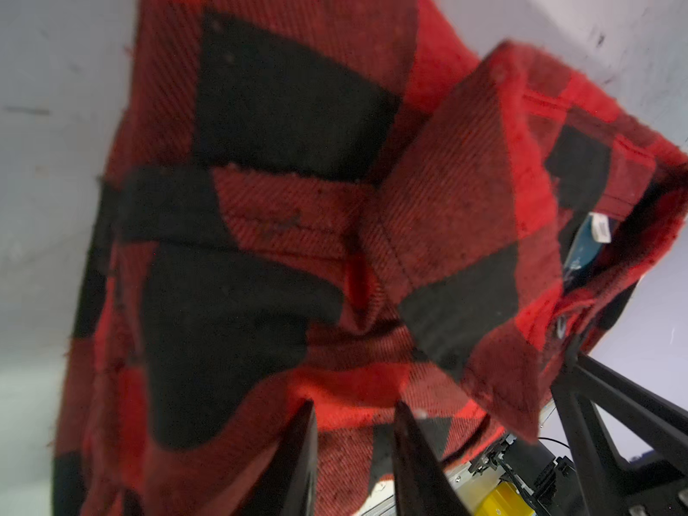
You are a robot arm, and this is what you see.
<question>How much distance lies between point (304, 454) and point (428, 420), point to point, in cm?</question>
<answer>6.4 cm</answer>
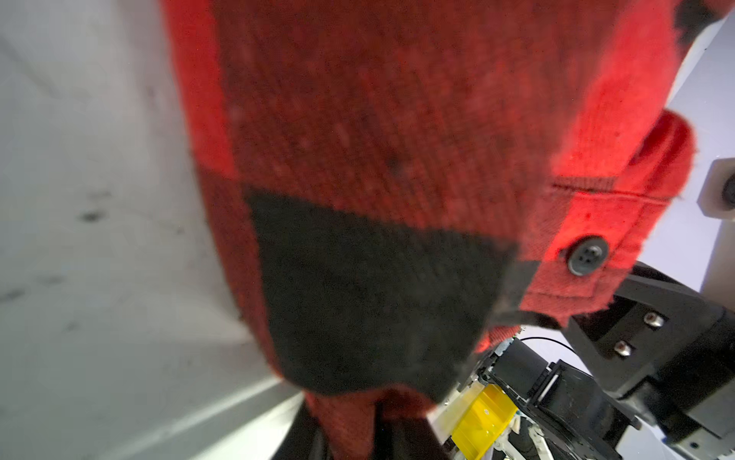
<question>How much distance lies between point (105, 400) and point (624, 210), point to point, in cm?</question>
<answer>14.7 cm</answer>
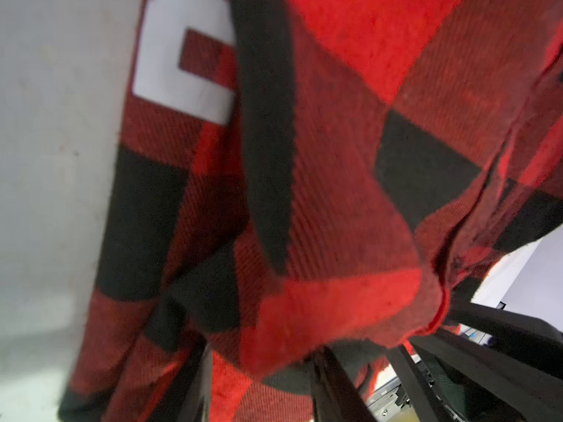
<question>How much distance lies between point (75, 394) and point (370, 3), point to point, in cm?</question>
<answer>14.0 cm</answer>
